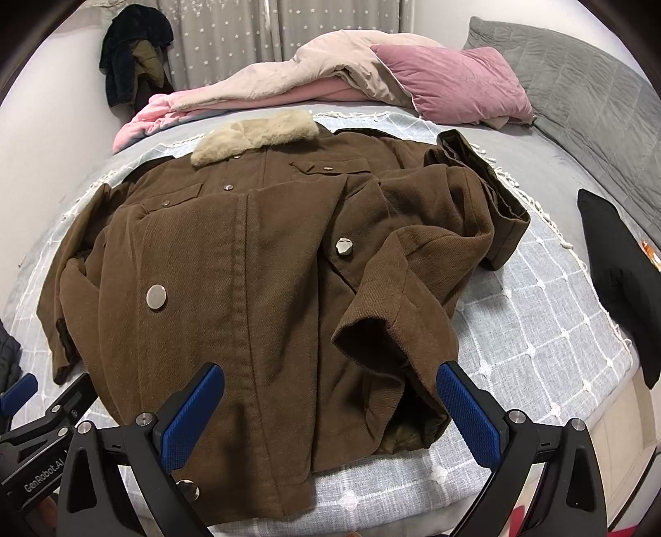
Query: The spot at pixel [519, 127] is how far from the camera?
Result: about 0.707 m
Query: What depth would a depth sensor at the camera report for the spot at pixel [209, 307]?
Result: about 0.139 m
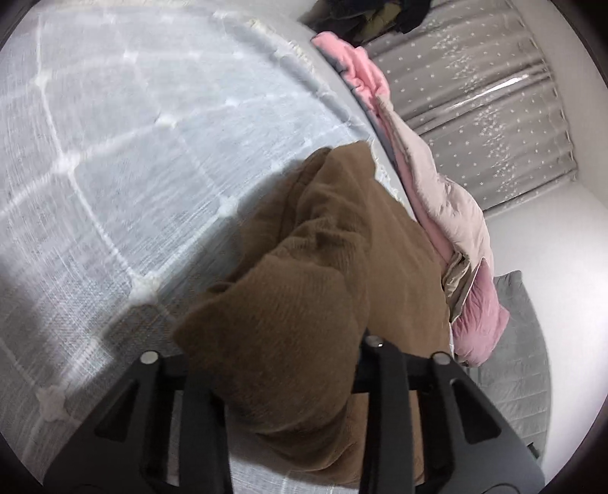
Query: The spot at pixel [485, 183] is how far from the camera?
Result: about 1.589 m
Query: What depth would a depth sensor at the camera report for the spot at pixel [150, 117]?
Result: about 0.102 m
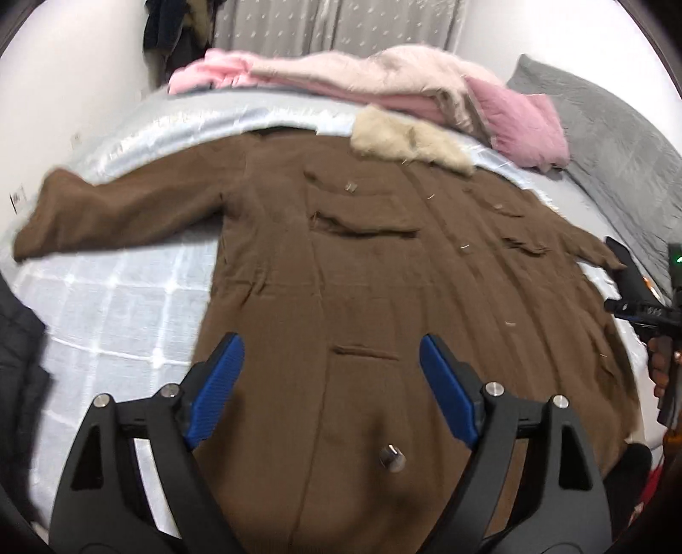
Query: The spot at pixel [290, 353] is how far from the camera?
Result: about 0.154 m
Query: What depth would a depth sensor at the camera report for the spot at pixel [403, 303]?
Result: about 0.196 m
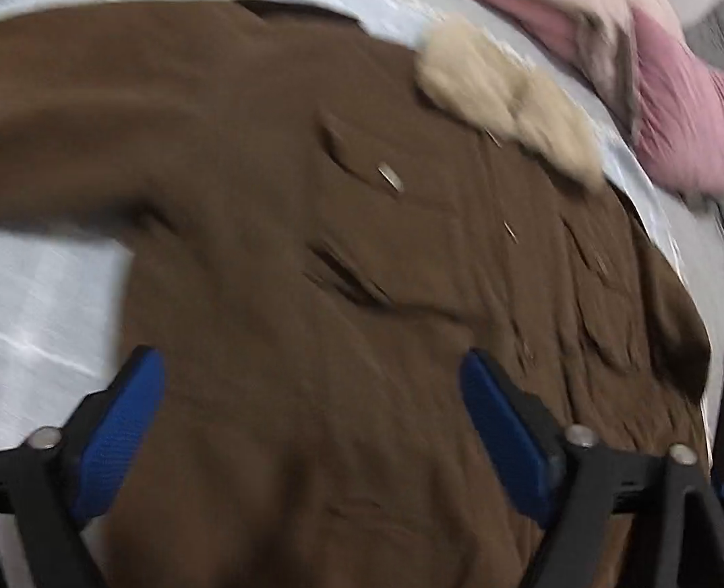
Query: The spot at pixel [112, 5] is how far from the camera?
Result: about 0.190 m
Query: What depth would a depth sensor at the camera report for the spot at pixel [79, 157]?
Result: about 0.164 m
